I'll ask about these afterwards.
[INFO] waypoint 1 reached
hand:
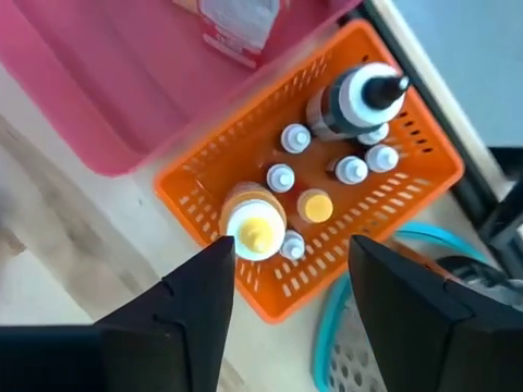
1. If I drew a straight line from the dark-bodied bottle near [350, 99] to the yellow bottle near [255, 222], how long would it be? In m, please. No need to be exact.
Just about 0.07 meters.
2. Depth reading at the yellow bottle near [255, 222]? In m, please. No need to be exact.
I'd say 0.16 meters.
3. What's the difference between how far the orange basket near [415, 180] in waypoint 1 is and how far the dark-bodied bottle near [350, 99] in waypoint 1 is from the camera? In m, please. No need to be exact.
Just about 0.07 meters.
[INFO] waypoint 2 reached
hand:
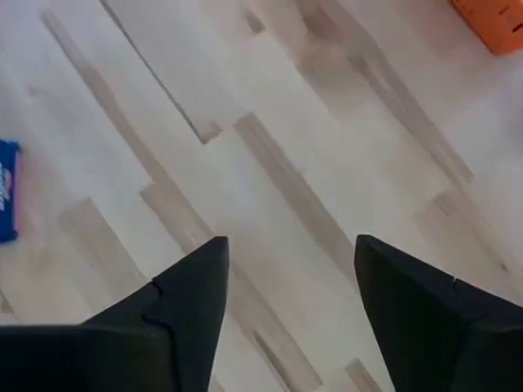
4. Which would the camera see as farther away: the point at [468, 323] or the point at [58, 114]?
My answer is the point at [58, 114].
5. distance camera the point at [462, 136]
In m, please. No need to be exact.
Roughly 0.25 meters.
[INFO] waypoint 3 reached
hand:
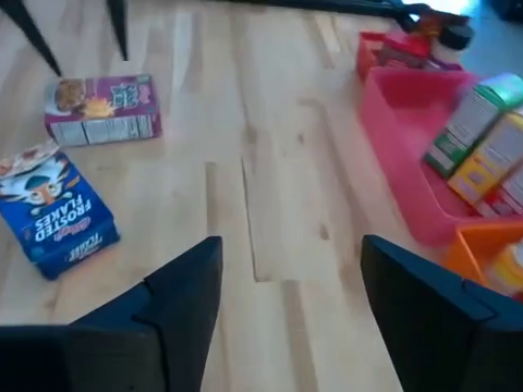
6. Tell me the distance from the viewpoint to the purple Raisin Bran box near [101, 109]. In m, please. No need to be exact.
Depth: 0.40 meters.
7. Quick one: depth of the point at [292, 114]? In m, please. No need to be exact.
Around 0.51 meters.
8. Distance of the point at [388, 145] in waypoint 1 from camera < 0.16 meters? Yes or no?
No.
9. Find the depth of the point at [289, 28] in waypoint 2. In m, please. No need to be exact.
0.26 meters.
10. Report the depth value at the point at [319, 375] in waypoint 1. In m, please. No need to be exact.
Approximately 0.27 meters.
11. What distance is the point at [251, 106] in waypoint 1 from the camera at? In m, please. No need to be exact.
It's roughly 0.19 meters from the lens.
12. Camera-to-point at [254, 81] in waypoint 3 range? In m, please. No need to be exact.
Roughly 0.54 meters.
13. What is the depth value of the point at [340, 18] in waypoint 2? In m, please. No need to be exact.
Somewhere near 0.26 meters.
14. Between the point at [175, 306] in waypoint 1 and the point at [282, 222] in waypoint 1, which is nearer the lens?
The point at [175, 306] in waypoint 1 is closer.
